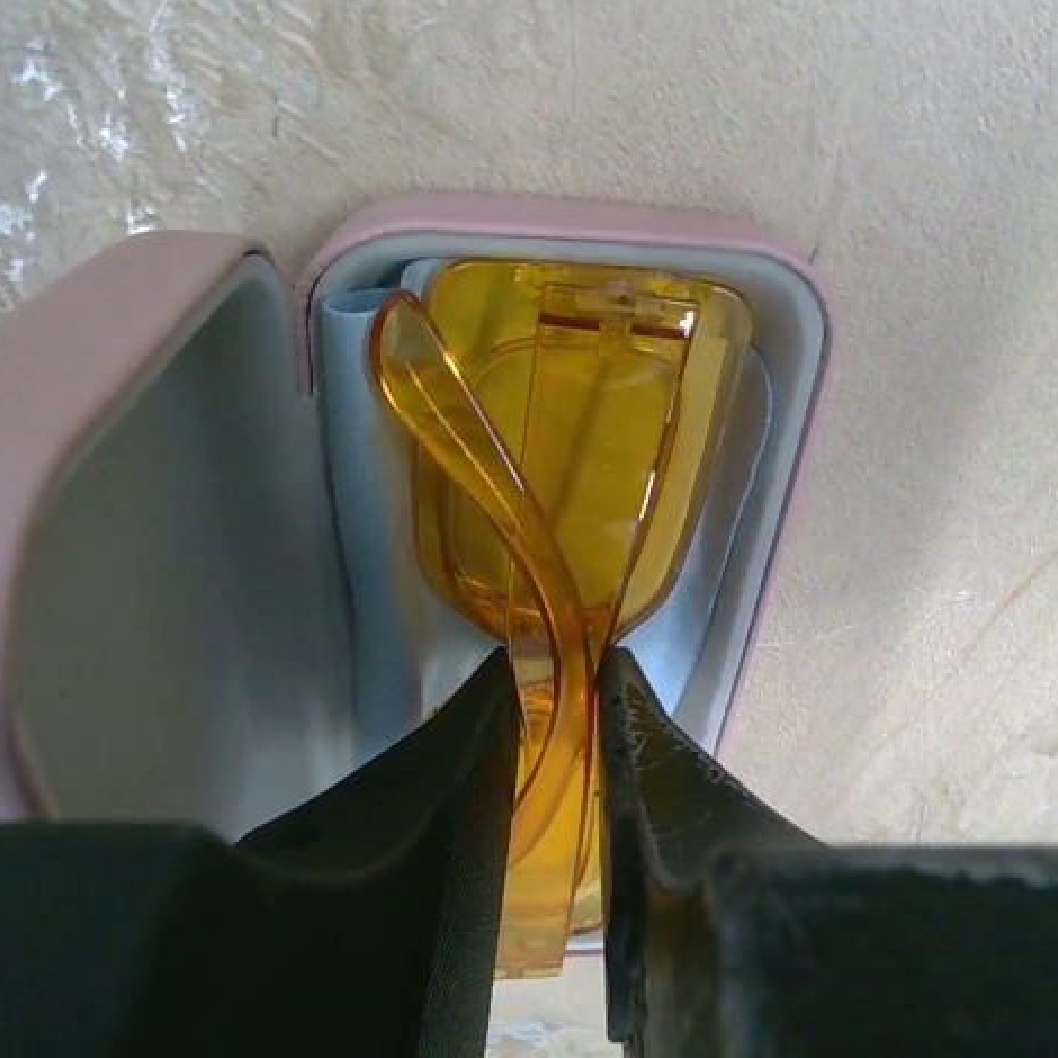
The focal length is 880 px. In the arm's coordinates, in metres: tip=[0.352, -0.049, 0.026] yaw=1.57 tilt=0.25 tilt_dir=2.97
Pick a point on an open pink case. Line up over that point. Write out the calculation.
Open pink case: pixel (791, 428)
Going straight down, the gripper lands at: (561, 672)
Offset right in the image ≈ 0.038 m
Offset up in the image ≈ 0.038 m
Image right, in the arm's axes = (cos(yaw), sin(yaw)) = (cos(1.57), sin(1.57)) = (0.001, 1.000)
Image up, in the arm's axes = (-sin(yaw), cos(yaw)) = (-1.000, 0.001)
Move = offset right × image right + offset up × image up = 0.038 × (0.001, 1.000) + 0.038 × (-1.000, 0.001) = (-0.038, 0.038) m
Goal = tip + move = (0.352, -0.049) + (-0.038, 0.038) = (0.314, -0.011) m
Distance to move = √((-0.038)² + 0.038²) = 0.054 m
Already lined up (within 0.02 m)? 0.054 ≥ 0.02, so no
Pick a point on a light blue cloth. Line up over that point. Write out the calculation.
Light blue cloth: pixel (372, 586)
Going straight down, the gripper lands at: (561, 672)
Offset right in the image ≈ -0.031 m
Offset up in the image ≈ 0.012 m
Image right, in the arm's axes = (cos(yaw), sin(yaw)) = (cos(1.57), sin(1.57)) = (0.001, 1.000)
Image up, in the arm's axes = (-sin(yaw), cos(yaw)) = (-1.000, 0.001)
Move = offset right × image right + offset up × image up = -0.031 × (0.001, 1.000) + 0.012 × (-1.000, 0.001) = (-0.012, -0.031) m
Goal = tip + move = (0.352, -0.049) + (-0.012, -0.031) = (0.340, -0.080) m
Distance to move = √((-0.012)² + (-0.031)²) = 0.033 m
Already lined up (within 0.02 m)? 0.033 ≥ 0.02, so no
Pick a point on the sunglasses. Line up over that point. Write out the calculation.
Sunglasses: pixel (566, 462)
Going straight down, the gripper lands at: (561, 672)
Offset right in the image ≈ 0.002 m
Offset up in the image ≈ 0.037 m
Image right, in the arm's axes = (cos(yaw), sin(yaw)) = (cos(1.57), sin(1.57)) = (0.001, 1.000)
Image up, in the arm's axes = (-sin(yaw), cos(yaw)) = (-1.000, 0.001)
Move = offset right × image right + offset up × image up = 0.002 × (0.001, 1.000) + 0.037 × (-1.000, 0.001) = (-0.037, 0.002) m
Goal = tip + move = (0.352, -0.049) + (-0.037, 0.002) = (0.315, -0.047) m
Distance to move = √((-0.037)² + 0.002²) = 0.037 m
Already lined up (within 0.02 m)? 0.037 ≥ 0.02, so no
